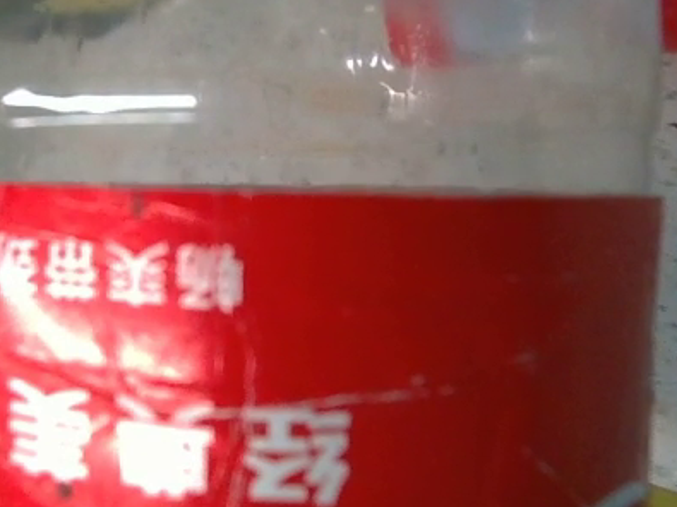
which farther the point at (520,302) vs the point at (653,139) = point at (653,139)
the point at (93,245) depth value (centimetres) = 3.4
the point at (127,328) depth (centimetres) = 3.4
true distance the point at (453,466) to the point at (156,280) (centimetres) = 1.8
